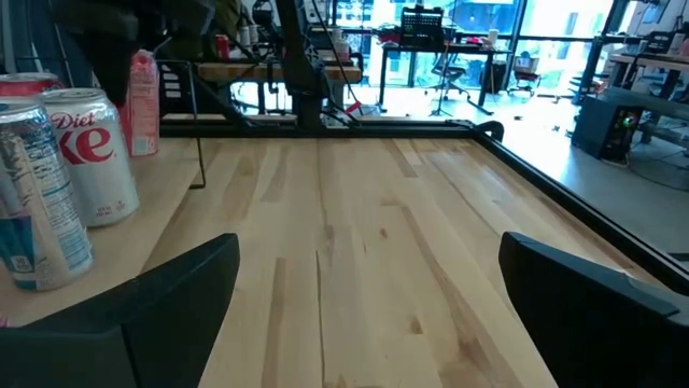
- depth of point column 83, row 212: 31.1 cm
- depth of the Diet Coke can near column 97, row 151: 30.2 cm
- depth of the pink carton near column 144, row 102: 39.0 cm
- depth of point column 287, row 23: 61.9 cm
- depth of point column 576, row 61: 374.5 cm
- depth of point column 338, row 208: 48.8 cm
